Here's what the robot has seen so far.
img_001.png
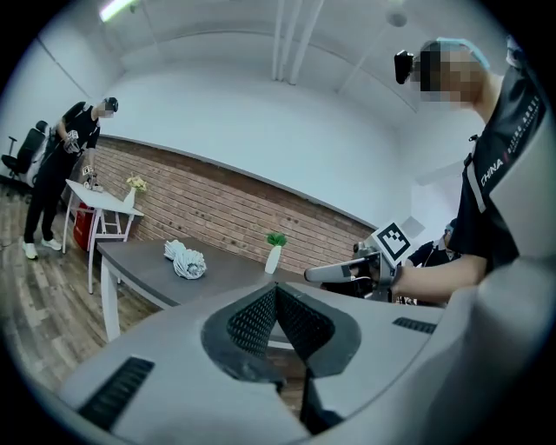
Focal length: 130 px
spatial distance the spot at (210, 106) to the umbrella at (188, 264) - 1570 mm
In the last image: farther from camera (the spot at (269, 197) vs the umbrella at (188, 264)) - the spot at (269, 197)
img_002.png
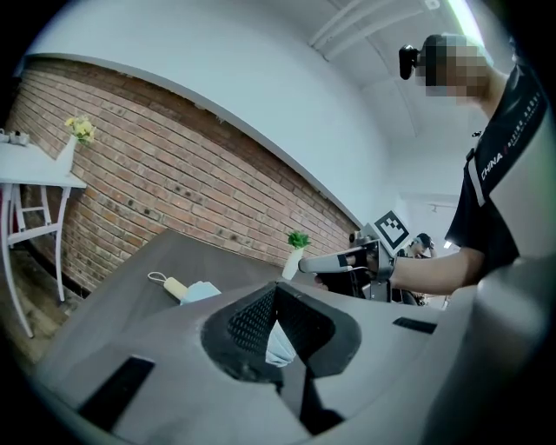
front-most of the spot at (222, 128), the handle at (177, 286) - the handle at (177, 286)
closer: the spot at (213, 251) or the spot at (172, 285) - the spot at (172, 285)
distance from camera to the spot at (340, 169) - 1022 mm
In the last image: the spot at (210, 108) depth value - 555 mm
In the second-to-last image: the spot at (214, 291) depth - 417 mm
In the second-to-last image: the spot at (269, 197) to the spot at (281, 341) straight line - 1050 mm
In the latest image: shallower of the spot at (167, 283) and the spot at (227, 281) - the spot at (167, 283)
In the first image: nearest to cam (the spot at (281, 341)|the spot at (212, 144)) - the spot at (281, 341)
